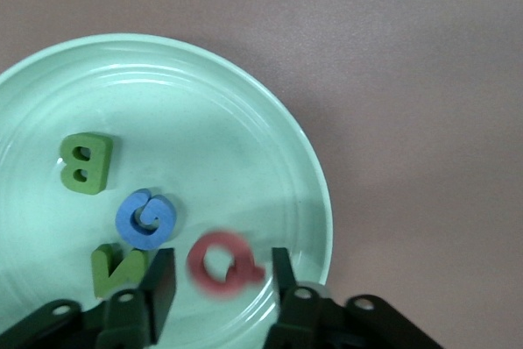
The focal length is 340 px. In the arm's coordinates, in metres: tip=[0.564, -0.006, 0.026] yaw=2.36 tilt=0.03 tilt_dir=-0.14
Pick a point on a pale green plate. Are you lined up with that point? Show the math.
Pale green plate: at (202, 135)
Spot straight below the gripper: (222, 265)
Gap right in the picture ≈ -0.011 m
Gap up in the picture ≈ 0.059 m
Picture right, in the arm's axes = (cos(yaw), sin(yaw)) = (cos(2.36), sin(2.36)) = (-0.710, 0.704)
Picture up, in the arm's axes = (-sin(yaw), cos(yaw)) = (-0.704, -0.710)
Move = gap right × picture right + gap up × picture up = -0.011 × (-0.710, 0.704) + 0.059 × (-0.704, -0.710) = (-0.034, -0.050) m
Target = tip + move = (0.564, -0.006) + (-0.034, -0.050) = (0.530, -0.056) m
Length of the move = √((-0.034)² + (-0.050)²) = 0.060 m
Lined up (within 0.02 m)? 0.060 ≥ 0.02, so no
